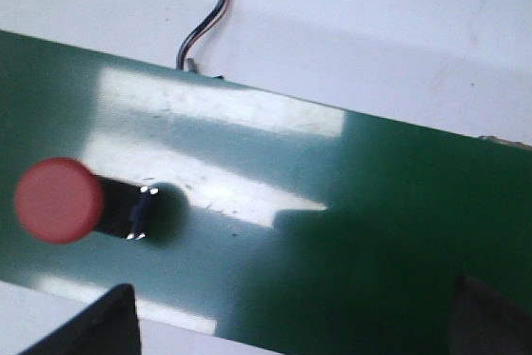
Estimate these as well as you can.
<question>Any idea how wide the red button is? (Unit: cm)</question>
<answer>~3.6 cm</answer>
